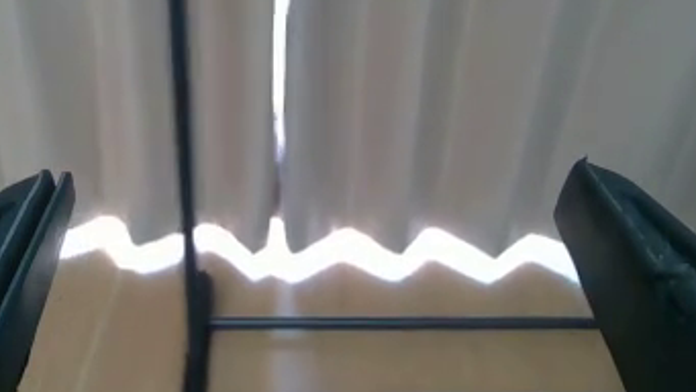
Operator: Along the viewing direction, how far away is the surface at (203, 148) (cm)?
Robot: The depth is 115.6 centimetres.
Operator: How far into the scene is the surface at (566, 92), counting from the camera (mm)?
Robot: It's 1101 millimetres away.
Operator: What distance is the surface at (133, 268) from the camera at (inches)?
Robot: The camera is 46.9 inches from the surface at (133, 268).
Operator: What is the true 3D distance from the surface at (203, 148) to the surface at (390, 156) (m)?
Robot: Somewhere around 0.326 metres.
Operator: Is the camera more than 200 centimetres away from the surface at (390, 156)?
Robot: No.
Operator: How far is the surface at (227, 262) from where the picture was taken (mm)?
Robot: I'd estimate 1222 millimetres.
